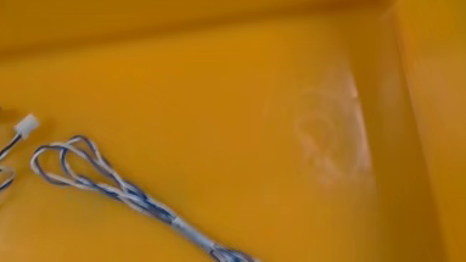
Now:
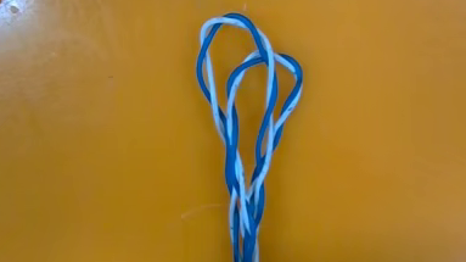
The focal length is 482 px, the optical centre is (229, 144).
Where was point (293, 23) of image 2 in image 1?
[131, 239]
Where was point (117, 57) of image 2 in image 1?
[34, 259]
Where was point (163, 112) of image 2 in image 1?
out of view
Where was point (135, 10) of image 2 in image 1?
[46, 233]
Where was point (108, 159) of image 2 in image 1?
out of view
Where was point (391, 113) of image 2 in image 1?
out of view
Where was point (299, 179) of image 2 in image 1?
out of view
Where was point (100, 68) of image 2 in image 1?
out of view
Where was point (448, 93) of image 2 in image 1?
out of view
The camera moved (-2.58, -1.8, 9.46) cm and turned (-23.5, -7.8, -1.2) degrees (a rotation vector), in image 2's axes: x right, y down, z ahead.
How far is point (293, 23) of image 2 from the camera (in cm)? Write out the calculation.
In image 1: (131, 239)
Lens distortion: small
Without the rotation = (131, 239) rotated by (23.5, 7.8, 1.2) degrees = (199, 37)
Shift in x = 199 − 293 = -94 px
Pixels from centre = 199 − 229 = -30 px
Depth = (focal length × move right − pixels from centre × move ahead) ÷ shift = (482 × (-2.58) − (-30) × 9.46) ÷ (-94) = (-1243.56 − (-283.8)) ÷ (-94) = -959.76 ÷ (-94) = 10.2 cm
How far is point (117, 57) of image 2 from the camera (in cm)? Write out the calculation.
In image 1: (34, 259)
Lens distortion: small
Without the rotation = (34, 259) rotated by (23.5, 7.8, 1.2) degrees = (109, 54)
Shift in x = 109 − 117 = -8 px, too small to triangulate
Depth ≈ 10.2 cm
